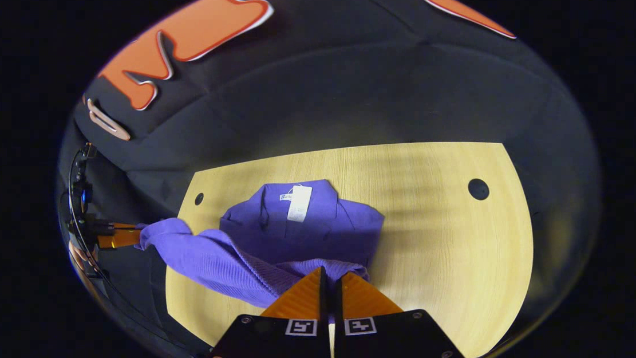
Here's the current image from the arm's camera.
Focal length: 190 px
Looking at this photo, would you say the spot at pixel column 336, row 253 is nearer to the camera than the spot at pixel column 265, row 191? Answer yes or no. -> Yes.
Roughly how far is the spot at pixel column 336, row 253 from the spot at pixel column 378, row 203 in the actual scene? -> 139 mm.
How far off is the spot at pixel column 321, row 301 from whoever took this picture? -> 84 mm.
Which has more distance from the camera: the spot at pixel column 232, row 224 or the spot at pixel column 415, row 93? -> The spot at pixel column 232, row 224.
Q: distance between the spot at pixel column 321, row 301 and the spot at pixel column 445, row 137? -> 433 mm.
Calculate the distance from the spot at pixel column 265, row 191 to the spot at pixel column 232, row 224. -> 134 mm.
